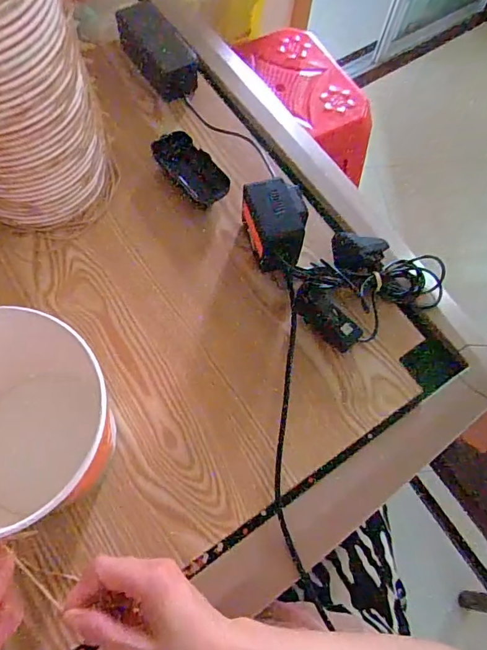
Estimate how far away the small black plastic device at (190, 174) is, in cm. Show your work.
Endpoints: (161, 135), (219, 200)
Actual size ≈ 10.7 cm
Size in the image = √((219 − 161)² + (200 − 135)²) = 87 px
Focal length ≈ 460 px
Depth = focal length × actual size ÷ size in the image = 460 × 10.7 ÷ 87 = 56.6 cm
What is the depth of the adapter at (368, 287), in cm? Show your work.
Endpoints: (311, 327), (440, 258)
Actual size ≈ 16.2 cm
Size in the image = √((440 − 311)² + (327 − 258)²) = 146 px
Depth = focal length × actual size ÷ size in the image = 460 × 16.2 ÷ 146 = 51.0 cm
